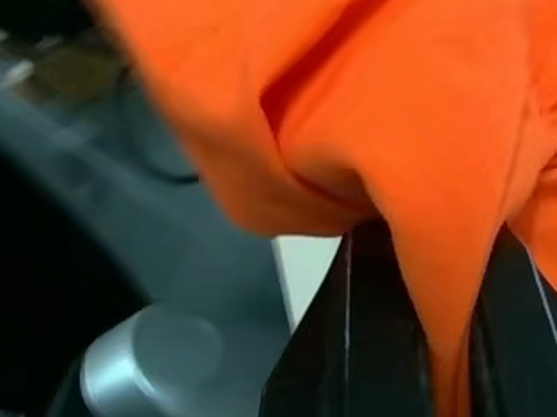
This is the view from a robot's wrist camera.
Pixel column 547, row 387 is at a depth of 60 mm.
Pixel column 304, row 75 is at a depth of 80 mm.
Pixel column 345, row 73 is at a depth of 78 mm.
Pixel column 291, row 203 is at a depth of 87 mm.
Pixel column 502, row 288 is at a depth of 66 mm.
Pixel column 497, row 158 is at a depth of 69 mm.
